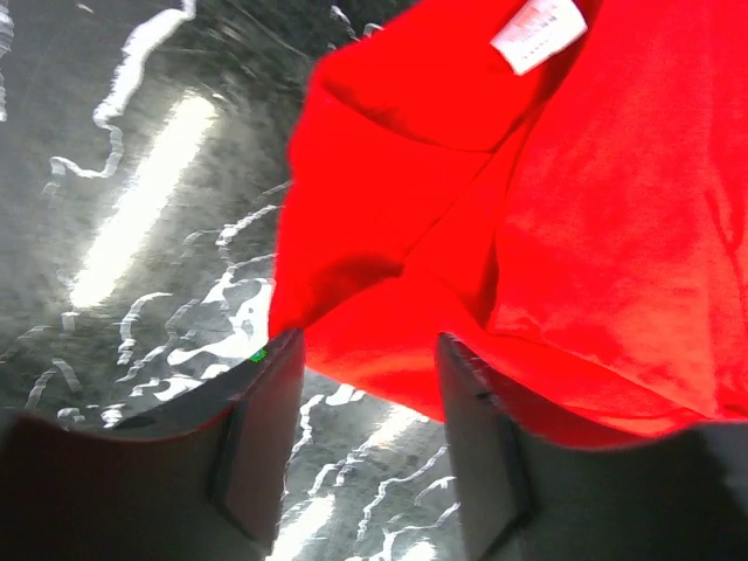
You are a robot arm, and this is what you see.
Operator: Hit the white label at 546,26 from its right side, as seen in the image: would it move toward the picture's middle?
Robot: Yes
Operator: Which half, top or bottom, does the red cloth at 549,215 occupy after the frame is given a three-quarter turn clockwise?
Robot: Top
